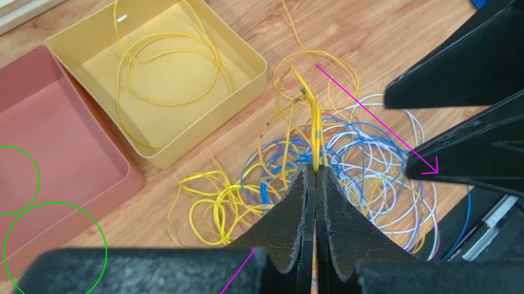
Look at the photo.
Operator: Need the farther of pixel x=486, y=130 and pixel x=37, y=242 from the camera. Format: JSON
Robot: {"result": "pixel x=37, y=242"}
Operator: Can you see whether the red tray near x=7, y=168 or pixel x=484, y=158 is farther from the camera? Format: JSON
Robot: {"result": "red tray near x=7, y=168"}
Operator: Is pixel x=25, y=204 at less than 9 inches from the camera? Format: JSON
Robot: {"result": false}
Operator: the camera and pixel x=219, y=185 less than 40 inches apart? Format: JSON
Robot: {"result": true}
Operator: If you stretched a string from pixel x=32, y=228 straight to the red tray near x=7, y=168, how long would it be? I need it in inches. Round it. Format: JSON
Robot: {"result_in": 3}
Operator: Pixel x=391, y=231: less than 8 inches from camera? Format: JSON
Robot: {"result": false}
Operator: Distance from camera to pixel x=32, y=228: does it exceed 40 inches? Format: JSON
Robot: {"result": false}
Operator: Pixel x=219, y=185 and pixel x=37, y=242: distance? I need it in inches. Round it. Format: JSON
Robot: {"result_in": 8}
